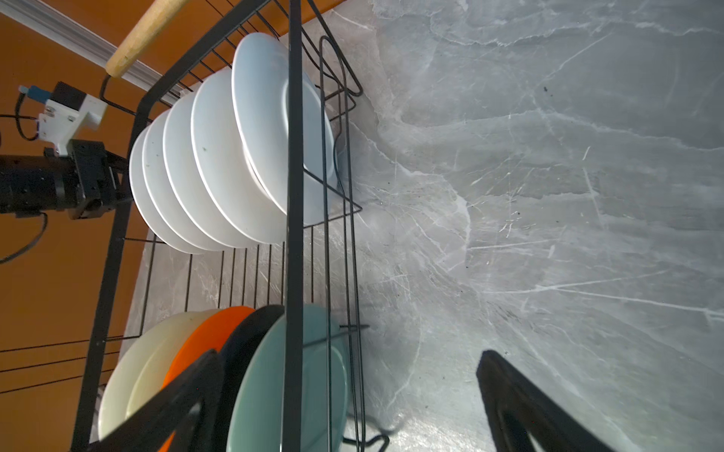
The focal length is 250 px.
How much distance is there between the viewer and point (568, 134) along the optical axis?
0.224 m

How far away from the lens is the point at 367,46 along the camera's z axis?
1.221ft

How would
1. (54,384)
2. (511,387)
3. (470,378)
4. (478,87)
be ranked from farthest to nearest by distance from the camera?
(54,384), (478,87), (470,378), (511,387)

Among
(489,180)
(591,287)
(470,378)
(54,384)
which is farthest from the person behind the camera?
(54,384)

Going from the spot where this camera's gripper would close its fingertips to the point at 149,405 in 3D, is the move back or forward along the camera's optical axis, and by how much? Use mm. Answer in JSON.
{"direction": "back", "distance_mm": 27}

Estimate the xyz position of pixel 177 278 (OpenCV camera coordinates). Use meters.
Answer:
(-0.356, 0.113, 0.514)

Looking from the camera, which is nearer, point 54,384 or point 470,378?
point 470,378

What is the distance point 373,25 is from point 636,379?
453 millimetres

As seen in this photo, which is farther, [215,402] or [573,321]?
[573,321]

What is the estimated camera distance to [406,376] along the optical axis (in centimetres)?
25.4

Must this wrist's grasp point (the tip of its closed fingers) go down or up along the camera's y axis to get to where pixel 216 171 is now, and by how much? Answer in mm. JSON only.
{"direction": "up", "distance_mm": 88}

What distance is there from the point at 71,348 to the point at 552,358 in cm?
88.9

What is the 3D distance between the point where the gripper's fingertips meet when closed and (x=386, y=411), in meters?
0.213

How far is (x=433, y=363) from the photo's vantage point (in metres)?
0.244

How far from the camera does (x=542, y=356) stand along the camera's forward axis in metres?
0.204

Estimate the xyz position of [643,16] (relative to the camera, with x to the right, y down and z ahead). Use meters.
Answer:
(0.245, -0.160, 0.214)

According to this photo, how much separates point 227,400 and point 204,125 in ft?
0.643

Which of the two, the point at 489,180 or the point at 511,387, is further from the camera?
the point at 489,180

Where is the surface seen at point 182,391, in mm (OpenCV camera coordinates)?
(-49, 47, 73)

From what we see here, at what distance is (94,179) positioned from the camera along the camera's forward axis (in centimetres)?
29.0

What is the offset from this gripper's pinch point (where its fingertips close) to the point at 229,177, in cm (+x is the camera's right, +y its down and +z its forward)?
(-10.6, -8.3, 12.4)

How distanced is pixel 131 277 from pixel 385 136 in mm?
691

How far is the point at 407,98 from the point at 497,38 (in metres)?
0.107

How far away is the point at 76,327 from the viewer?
575mm

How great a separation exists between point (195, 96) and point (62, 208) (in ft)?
0.722

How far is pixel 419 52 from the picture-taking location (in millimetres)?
323

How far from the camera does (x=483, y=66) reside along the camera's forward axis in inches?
10.89
